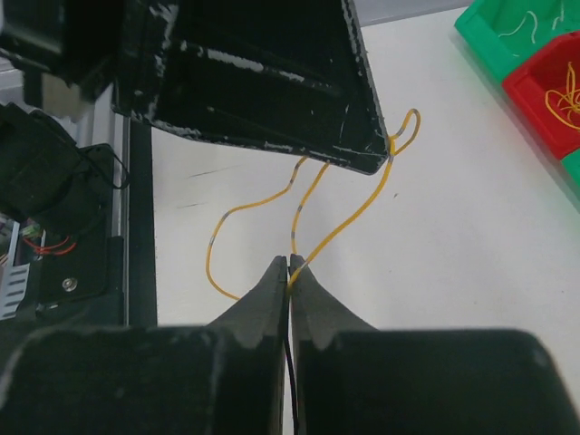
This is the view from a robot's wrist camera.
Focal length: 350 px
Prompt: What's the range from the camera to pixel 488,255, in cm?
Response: Maybe 35.4 cm.

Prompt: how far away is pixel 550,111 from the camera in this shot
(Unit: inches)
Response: Maybe 14.7 in.

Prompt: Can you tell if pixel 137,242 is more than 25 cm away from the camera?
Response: yes

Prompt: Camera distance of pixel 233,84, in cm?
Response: Its depth is about 9.9 cm.

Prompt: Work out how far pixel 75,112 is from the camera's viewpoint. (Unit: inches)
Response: It's about 3.0 in away.

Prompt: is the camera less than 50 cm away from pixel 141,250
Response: yes

